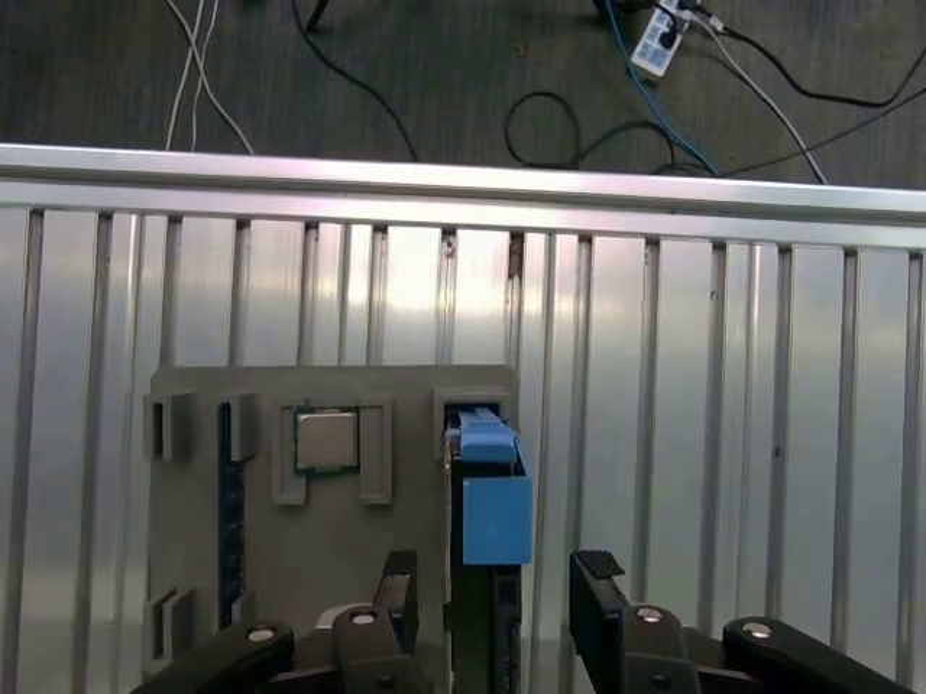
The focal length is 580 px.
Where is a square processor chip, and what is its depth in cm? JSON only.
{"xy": [327, 438], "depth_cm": 31.2}
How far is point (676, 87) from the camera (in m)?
1.194
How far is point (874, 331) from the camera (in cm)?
34.0
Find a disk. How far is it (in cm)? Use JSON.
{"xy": [485, 499], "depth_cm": 17.3}
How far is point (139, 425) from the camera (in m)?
0.330
